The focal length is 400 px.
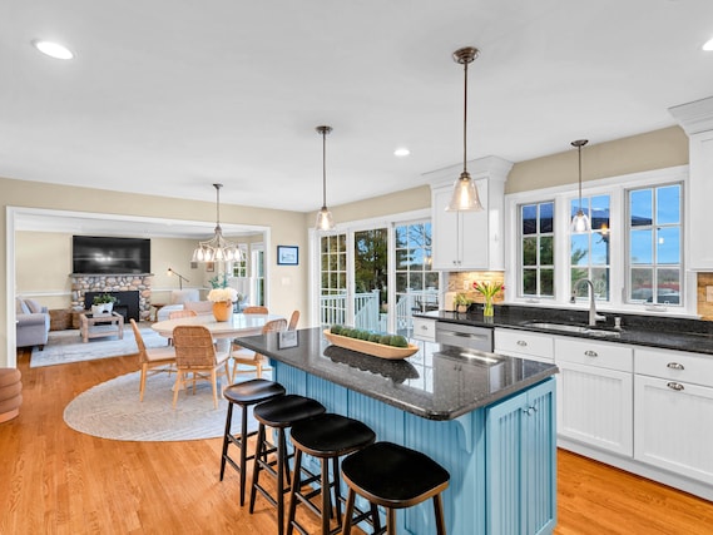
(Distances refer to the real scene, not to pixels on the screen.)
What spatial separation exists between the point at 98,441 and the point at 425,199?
13.2 feet

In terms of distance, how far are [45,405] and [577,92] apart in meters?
5.37

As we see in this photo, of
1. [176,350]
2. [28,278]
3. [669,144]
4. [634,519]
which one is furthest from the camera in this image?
[28,278]

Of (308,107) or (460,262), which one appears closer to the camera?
(308,107)

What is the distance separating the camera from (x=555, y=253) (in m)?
3.58

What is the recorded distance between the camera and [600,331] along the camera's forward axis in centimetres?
302

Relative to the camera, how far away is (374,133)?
10.1 feet

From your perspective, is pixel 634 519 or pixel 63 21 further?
pixel 634 519

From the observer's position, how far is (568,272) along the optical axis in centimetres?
354

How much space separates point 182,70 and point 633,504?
349 centimetres

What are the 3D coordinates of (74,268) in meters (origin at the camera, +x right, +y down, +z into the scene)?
(-6.80, 0.03, 9.78)

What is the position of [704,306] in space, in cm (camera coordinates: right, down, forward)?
(244, 27, 276)

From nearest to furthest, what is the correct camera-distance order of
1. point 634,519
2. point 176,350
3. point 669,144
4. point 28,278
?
point 634,519 < point 669,144 < point 176,350 < point 28,278

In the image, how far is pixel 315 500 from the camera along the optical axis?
2427mm

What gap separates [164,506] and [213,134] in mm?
2531

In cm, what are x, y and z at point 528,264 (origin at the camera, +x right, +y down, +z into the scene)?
(167, -2, 385)

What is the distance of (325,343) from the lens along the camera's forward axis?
2518 millimetres

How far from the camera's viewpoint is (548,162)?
11.9ft

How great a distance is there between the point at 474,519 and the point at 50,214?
5557 mm

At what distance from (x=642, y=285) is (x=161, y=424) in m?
4.23

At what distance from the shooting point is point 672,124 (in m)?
2.85

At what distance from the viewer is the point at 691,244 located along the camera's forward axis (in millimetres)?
2631

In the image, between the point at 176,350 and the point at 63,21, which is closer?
the point at 63,21
